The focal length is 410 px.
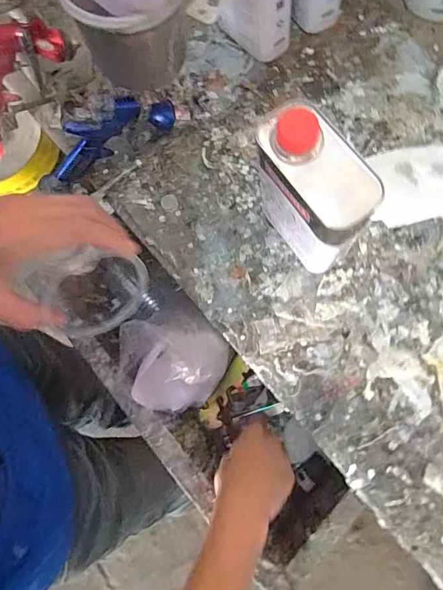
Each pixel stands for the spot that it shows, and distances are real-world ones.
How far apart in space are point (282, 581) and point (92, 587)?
3.163 ft

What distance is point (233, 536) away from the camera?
1.410 ft

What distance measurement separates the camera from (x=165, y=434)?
1.812 ft

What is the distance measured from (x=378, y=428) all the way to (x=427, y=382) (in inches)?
2.84

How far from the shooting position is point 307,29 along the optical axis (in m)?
0.52

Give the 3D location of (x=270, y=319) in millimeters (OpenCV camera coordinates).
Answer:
(58, 21, 480)

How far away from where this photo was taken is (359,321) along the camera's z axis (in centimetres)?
46.1

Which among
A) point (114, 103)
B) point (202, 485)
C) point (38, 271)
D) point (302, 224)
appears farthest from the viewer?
point (202, 485)

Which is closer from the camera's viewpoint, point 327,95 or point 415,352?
point 415,352

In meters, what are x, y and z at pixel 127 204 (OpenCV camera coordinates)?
(-0.116, -0.122, 0.525)

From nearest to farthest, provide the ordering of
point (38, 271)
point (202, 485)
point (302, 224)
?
point (38, 271)
point (302, 224)
point (202, 485)

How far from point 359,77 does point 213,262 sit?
33.0 centimetres

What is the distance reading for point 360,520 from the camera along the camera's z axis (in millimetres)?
1183

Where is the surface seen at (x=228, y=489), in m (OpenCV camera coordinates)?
(0.012, 0.185, 0.469)

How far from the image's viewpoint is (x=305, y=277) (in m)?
0.47

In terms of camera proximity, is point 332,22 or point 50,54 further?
point 332,22

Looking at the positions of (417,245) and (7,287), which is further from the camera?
(417,245)

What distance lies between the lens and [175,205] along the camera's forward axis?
1.691 feet

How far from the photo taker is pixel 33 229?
295mm

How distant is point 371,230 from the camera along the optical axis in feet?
1.54

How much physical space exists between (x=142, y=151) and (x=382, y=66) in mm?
357

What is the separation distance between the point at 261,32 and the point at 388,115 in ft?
0.67

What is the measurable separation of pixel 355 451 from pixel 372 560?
89.5cm
